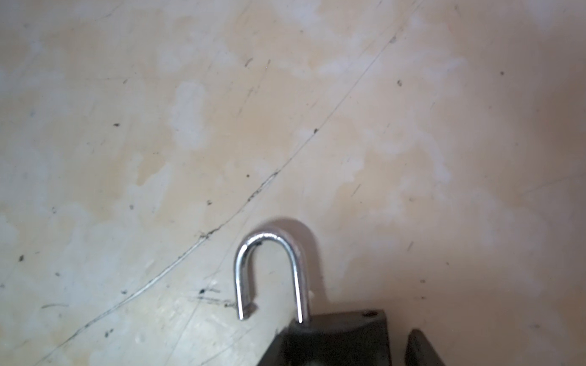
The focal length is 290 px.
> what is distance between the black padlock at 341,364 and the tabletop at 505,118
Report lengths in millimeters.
95 mm
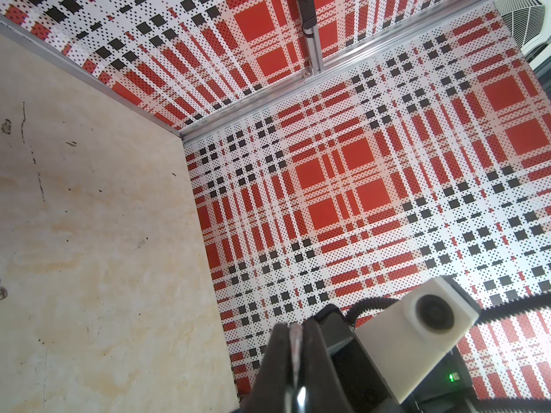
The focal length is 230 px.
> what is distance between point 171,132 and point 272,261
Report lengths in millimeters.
449 mm
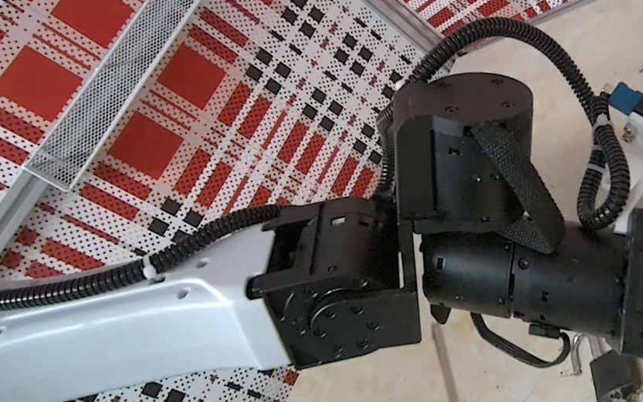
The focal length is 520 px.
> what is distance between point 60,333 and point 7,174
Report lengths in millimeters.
571 mm
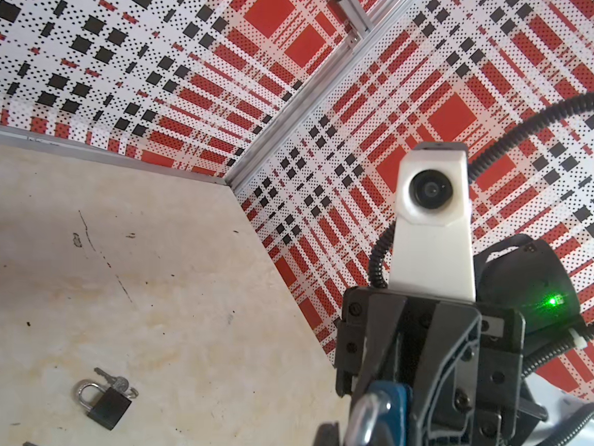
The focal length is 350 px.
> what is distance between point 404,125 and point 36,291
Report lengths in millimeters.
640 mm
